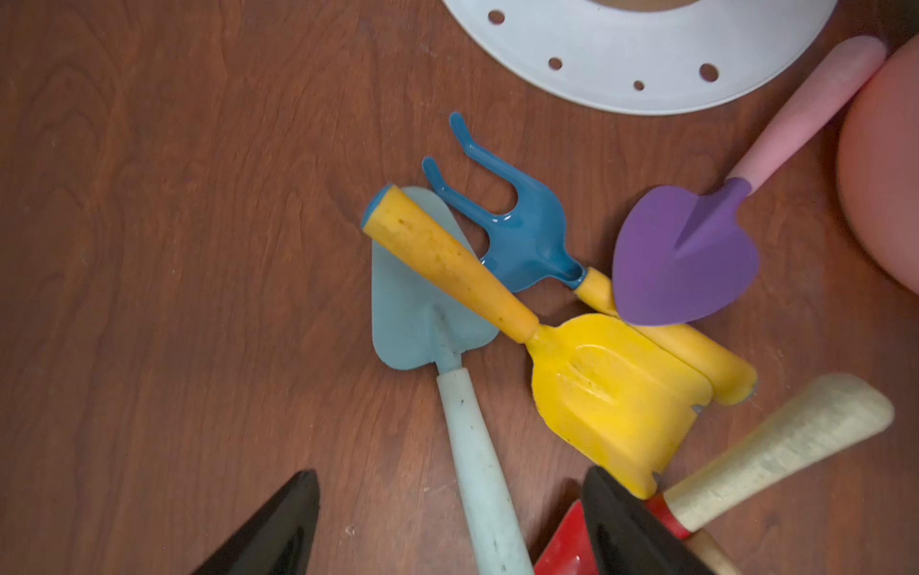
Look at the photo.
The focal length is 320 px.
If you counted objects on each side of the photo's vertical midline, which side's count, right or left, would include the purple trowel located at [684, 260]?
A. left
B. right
B
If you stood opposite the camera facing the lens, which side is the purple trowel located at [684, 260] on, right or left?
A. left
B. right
A
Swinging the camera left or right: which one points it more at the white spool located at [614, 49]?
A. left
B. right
B
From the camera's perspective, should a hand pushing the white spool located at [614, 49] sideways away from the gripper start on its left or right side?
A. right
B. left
B
